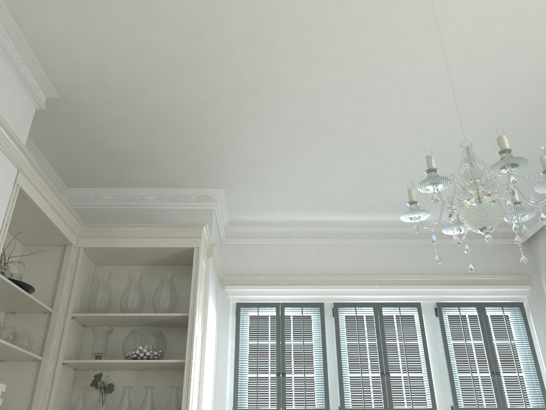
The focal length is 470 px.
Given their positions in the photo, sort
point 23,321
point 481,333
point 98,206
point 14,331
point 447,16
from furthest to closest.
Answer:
point 481,333 > point 98,206 > point 23,321 > point 14,331 > point 447,16

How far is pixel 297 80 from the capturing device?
3.05 m

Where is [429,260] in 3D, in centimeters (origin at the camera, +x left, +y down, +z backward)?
(-162, 58, -491)

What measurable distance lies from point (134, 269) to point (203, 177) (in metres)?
0.97

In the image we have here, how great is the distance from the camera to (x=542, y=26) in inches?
105

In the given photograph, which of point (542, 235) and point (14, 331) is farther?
point (542, 235)

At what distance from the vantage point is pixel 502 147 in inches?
67.2

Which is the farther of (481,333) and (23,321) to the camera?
(481,333)

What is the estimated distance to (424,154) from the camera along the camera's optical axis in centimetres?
380

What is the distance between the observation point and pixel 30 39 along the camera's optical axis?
9.00ft

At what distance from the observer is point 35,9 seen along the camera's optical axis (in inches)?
101

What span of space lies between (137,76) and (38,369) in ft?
6.77

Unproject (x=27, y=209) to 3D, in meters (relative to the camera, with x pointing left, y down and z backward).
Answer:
(1.60, 0.03, -3.08)

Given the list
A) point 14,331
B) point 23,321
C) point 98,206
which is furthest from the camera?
point 98,206

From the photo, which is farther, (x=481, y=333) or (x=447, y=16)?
(x=481, y=333)

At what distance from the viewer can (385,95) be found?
3.18 metres

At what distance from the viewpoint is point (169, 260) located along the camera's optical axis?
12.8 ft

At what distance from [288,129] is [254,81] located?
0.56 m

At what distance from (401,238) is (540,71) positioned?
7.72ft

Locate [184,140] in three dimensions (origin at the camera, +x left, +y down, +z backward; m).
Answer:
(0.68, -0.49, -3.62)

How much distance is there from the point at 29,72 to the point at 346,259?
3.31 meters

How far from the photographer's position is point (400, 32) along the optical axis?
8.89 ft

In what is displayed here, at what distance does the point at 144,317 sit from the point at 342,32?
94.1 inches
